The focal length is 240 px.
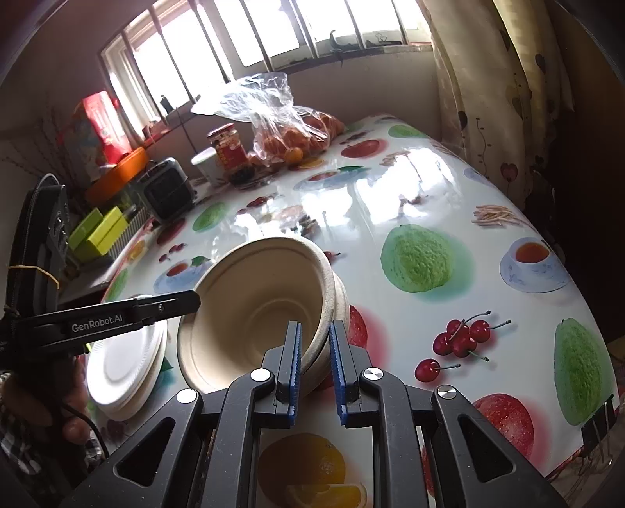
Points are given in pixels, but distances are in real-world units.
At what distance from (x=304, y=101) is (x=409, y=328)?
677 millimetres

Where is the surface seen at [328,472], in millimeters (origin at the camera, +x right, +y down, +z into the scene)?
(11, 137, 116)

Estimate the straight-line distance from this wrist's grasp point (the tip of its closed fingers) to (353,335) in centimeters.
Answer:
6.8

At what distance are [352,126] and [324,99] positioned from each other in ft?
0.445

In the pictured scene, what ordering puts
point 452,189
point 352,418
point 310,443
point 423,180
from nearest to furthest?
point 352,418
point 310,443
point 452,189
point 423,180

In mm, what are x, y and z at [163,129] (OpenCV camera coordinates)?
(-532, -491, 638)

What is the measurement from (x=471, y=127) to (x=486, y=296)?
0.422 metres

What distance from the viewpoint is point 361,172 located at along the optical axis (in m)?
0.361

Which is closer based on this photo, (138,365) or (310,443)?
(310,443)

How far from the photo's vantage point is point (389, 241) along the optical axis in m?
0.242

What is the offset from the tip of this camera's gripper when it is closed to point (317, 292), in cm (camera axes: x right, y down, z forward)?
(0.3, -1.8, 4.1)

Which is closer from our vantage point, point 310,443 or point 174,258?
point 310,443

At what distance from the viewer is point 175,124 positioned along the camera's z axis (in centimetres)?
63.0

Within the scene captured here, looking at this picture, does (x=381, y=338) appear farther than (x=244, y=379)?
Yes

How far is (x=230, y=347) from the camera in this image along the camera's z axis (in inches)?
7.22

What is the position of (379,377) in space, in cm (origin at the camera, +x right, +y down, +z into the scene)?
(2.4, 3.9, 7.6)

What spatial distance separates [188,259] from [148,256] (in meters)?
0.161

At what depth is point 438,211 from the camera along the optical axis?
0.799 ft

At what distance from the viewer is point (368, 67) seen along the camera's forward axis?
500 mm

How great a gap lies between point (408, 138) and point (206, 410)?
48.8 cm

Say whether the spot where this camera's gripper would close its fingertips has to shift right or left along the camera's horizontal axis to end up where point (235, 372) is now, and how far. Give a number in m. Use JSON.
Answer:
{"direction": "left", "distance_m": 0.059}

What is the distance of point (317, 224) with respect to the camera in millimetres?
301

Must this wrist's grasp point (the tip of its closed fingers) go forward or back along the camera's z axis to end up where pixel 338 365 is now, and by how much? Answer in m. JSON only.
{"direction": "back", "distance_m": 0.044}

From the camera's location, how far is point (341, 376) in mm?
78

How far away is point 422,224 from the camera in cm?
24.0

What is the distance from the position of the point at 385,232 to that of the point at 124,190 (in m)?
0.827

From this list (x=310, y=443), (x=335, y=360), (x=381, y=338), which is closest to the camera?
(x=335, y=360)
